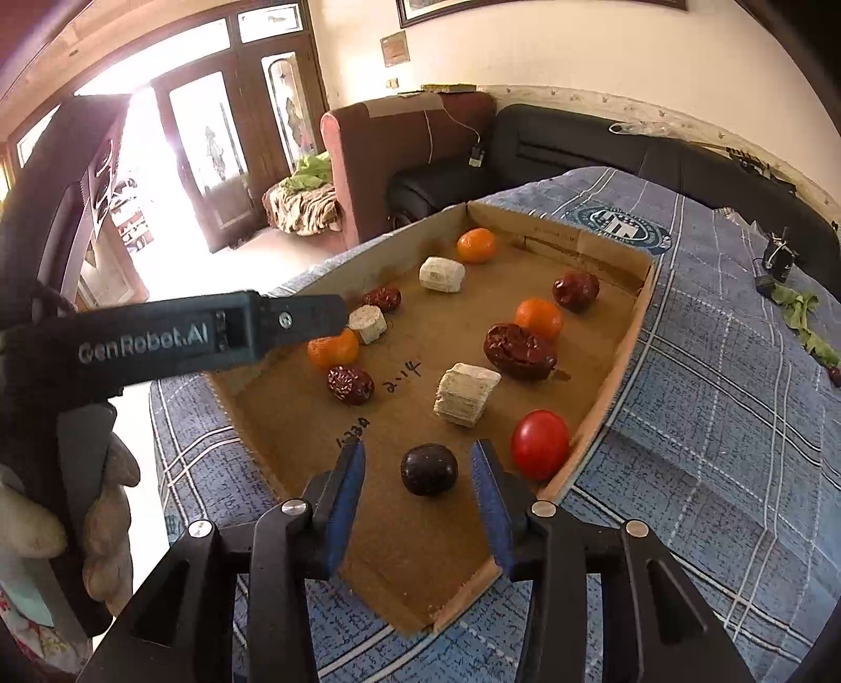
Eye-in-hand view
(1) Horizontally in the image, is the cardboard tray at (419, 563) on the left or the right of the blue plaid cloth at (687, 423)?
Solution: Left.
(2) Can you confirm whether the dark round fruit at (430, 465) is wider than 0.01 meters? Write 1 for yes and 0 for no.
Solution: 1
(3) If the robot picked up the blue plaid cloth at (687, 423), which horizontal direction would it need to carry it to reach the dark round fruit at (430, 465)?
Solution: Left.
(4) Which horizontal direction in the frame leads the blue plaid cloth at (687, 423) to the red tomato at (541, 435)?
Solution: Left.
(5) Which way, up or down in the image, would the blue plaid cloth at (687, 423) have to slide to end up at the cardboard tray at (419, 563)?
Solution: Down.
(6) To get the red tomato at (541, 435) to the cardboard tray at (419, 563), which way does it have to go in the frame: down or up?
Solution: Down.
